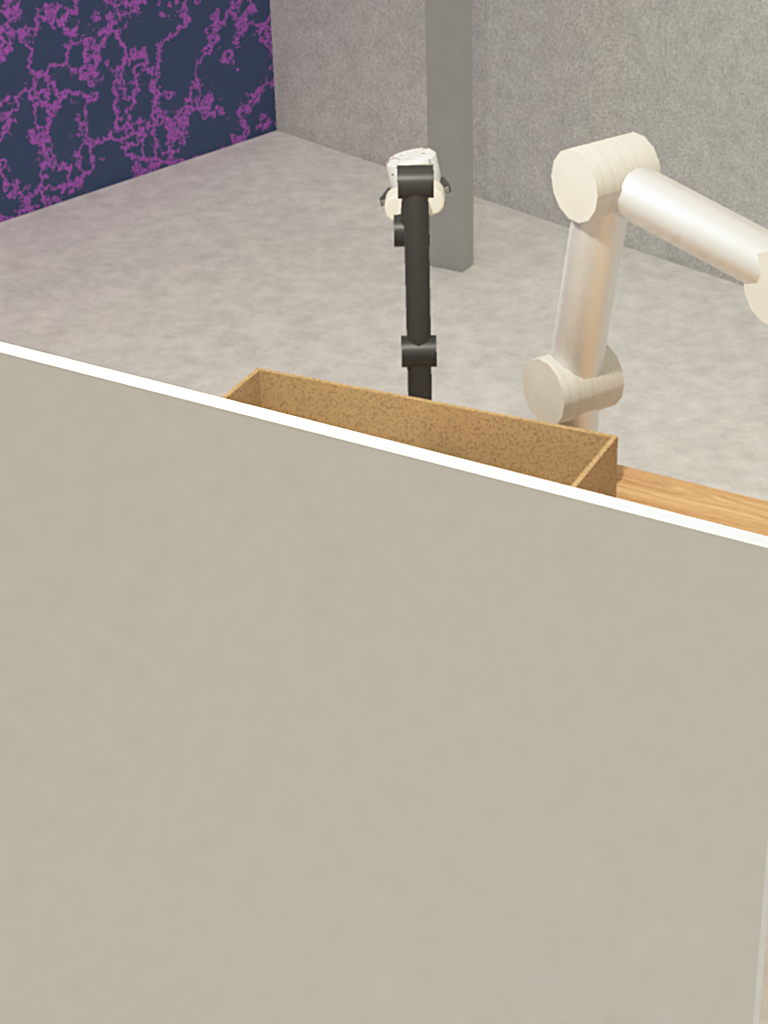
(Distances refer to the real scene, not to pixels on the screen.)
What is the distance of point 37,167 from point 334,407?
388.9 centimetres

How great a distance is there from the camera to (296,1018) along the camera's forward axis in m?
2.759

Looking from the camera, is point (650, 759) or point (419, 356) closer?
point (650, 759)

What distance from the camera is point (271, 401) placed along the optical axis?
3.296 metres

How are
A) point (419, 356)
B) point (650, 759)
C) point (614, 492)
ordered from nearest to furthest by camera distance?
point (650, 759)
point (614, 492)
point (419, 356)

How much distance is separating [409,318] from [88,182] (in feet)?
12.923

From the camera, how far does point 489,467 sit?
2207mm

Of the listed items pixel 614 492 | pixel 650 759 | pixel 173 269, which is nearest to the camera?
pixel 650 759

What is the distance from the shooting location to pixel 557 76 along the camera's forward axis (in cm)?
646.0

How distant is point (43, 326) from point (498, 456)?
126.13 inches

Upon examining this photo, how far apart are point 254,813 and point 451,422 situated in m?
0.790

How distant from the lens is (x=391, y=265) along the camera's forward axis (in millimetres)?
6430

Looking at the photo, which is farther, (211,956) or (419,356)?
(419,356)

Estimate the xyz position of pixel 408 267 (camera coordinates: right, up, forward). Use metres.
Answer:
(0.038, 0.383, 3.278)

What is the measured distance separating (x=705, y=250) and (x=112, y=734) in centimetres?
106.1

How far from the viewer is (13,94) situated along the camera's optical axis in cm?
669.8

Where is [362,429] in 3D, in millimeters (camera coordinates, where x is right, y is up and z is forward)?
(-33, 128, 3242)

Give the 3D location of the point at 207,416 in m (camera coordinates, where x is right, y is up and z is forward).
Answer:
(-0.199, 0.108, 2.364)

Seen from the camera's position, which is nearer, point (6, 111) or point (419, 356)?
point (419, 356)

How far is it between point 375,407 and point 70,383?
2.741 feet

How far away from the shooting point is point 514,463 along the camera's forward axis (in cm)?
314.6

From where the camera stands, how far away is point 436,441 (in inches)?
125.61

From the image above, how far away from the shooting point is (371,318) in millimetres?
6089
